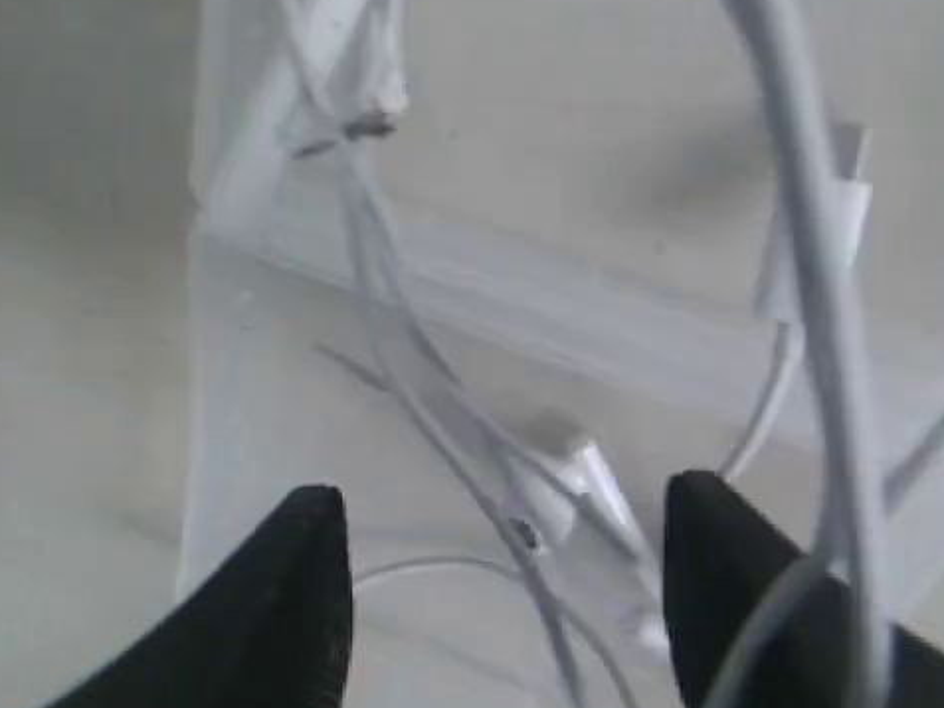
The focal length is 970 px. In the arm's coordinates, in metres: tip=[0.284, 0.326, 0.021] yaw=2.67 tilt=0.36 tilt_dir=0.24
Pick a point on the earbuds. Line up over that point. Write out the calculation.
Earbuds: at (572, 467)
Spot straight below the gripper: (569, 358)
Error right in the picture ≈ 0.002 m
Error up in the picture ≈ -0.021 m
Picture right, in the arm's axes = (cos(yaw), sin(yaw)) = (cos(2.67), sin(2.67)) = (-0.891, 0.454)
Picture up, in the arm's axes = (-sin(yaw), cos(yaw)) = (-0.454, -0.891)
Move = error right * picture right + error up * picture up = 0.002 * (-0.891, 0.454) + (-0.021) * (-0.454, -0.891) = (0.008, 0.020) m
Target = tip + move = (0.284, 0.326) + (0.008, 0.020) = (0.292, 0.346) m
Distance to move = sqrt(0.008^2 + 0.020^2) = 0.022 m
Lined up to begin with (within 0.02 m)? 0.022 >= 0.02, so no
